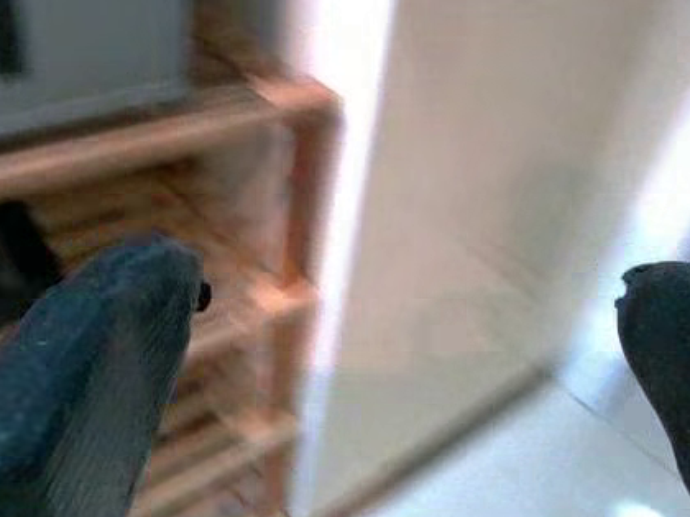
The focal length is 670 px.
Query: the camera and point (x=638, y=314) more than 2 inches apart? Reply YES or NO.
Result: YES
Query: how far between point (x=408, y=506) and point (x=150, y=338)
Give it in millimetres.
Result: 860 millimetres
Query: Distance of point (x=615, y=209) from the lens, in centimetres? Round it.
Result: 88 centimetres
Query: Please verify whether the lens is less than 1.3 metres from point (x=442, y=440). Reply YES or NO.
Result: YES
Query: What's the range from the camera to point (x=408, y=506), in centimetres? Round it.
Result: 88 centimetres
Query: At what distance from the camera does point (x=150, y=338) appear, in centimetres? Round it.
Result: 8 centimetres
